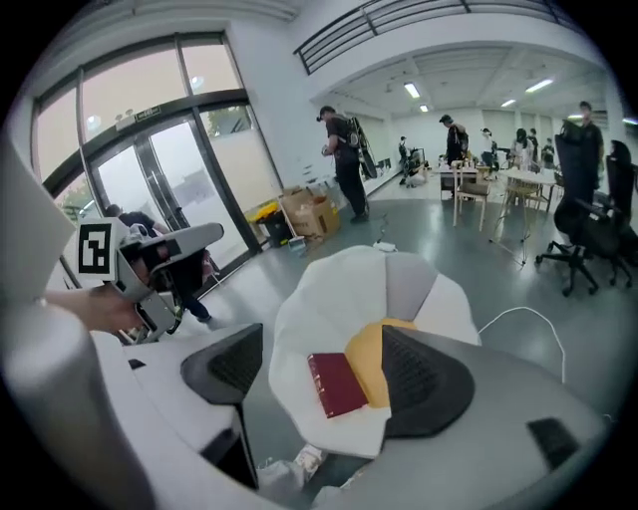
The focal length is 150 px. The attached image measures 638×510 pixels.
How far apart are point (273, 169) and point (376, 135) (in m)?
4.867

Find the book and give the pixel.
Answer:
(338,385)

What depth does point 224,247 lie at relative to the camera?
214.5cm

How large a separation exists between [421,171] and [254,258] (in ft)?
17.425

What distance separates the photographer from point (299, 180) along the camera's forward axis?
2577 millimetres

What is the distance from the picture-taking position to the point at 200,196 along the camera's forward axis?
174.3 cm

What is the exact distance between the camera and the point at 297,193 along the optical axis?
2.235 m

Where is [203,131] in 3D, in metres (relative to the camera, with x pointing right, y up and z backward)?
(-1.687, 1.754, -1.480)

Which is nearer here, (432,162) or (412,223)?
(412,223)

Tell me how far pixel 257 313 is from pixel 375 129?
22.595 feet

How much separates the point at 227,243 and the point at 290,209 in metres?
1.143

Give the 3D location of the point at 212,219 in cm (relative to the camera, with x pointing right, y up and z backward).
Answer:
(-161.3, 50.3, -194.1)

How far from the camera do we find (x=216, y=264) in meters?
2.083

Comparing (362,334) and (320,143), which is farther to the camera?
(320,143)

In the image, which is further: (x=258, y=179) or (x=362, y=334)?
(x=258, y=179)

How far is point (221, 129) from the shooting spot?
1.696 metres

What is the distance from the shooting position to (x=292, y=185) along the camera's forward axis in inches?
98.35

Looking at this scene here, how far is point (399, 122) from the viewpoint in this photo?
4.947 metres
